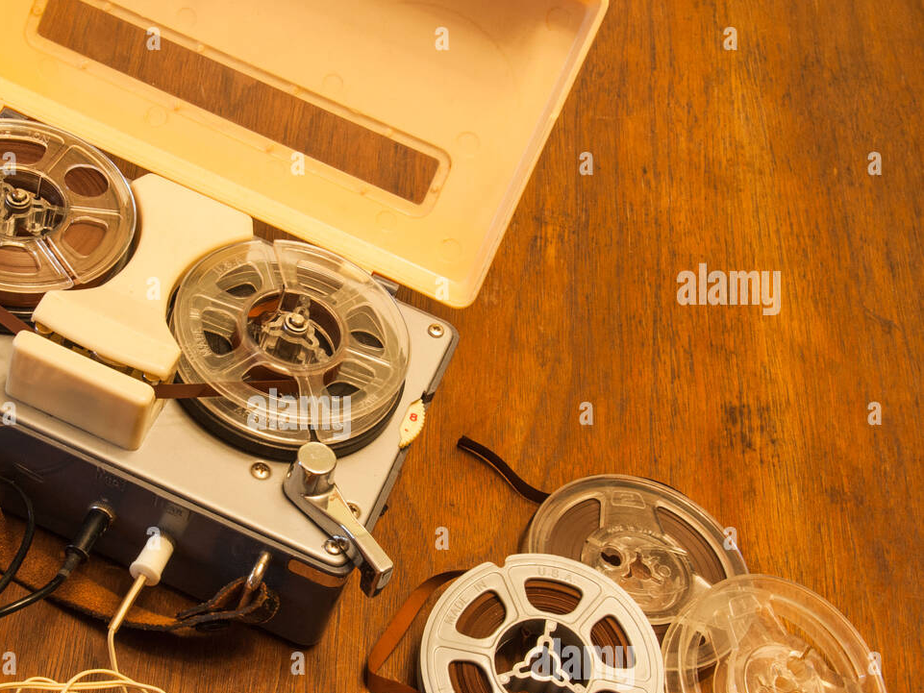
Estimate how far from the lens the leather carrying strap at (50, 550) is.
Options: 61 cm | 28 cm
61 cm
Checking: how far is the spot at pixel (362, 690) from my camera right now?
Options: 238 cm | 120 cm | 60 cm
60 cm
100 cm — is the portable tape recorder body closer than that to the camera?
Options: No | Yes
Yes
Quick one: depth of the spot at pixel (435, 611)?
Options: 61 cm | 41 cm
61 cm
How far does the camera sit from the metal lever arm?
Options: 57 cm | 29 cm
57 cm
